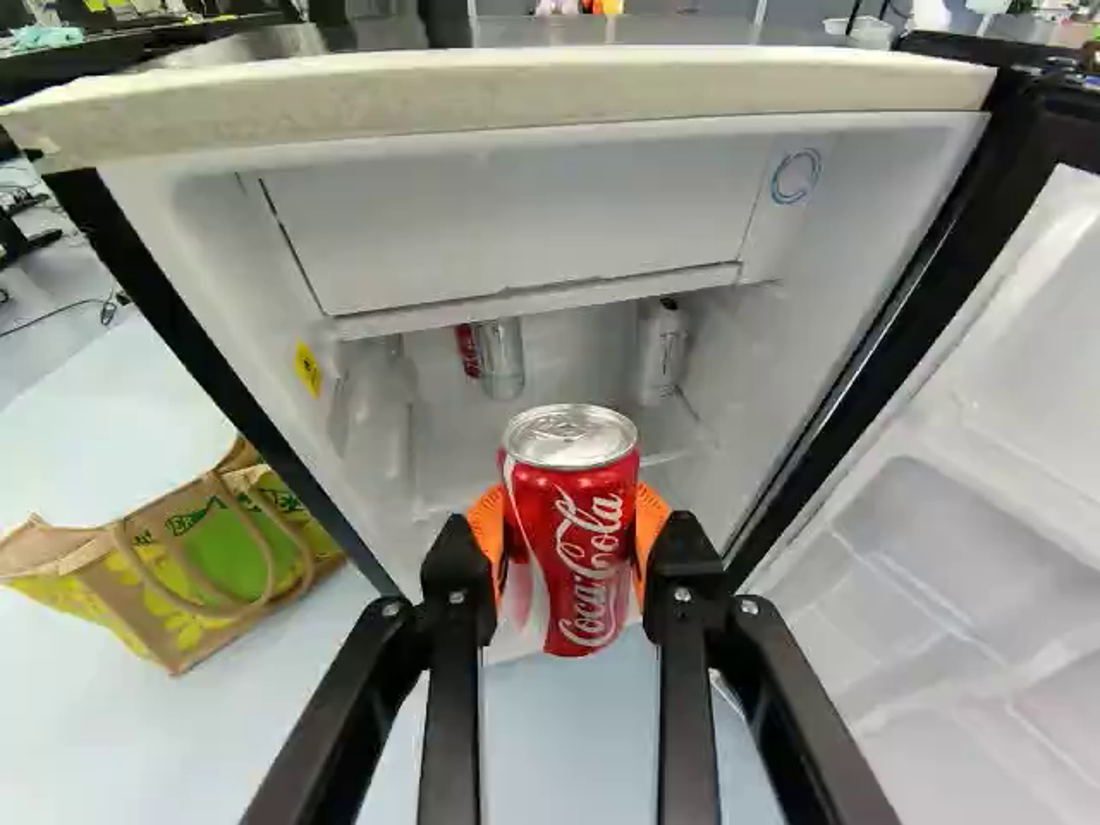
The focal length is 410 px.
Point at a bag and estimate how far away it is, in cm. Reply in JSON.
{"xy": [189, 576], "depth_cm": 68.3}
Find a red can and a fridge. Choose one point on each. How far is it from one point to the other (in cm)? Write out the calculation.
Red can: pixel (590, 561), depth ~ 16.4 cm
Fridge: pixel (516, 90), depth ~ 16.3 cm
Gap across the image ~ 19.0 cm
Depth gap = 16.4 - 16.3 = 0.1 cm
Distance = sqrt(gap across the image**2 + depth gap**2) = sqrt(19.0**2 + 0.1**2) = 19.0 cm
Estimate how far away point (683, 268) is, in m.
0.35
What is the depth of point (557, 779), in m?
0.62
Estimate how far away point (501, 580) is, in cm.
16.1
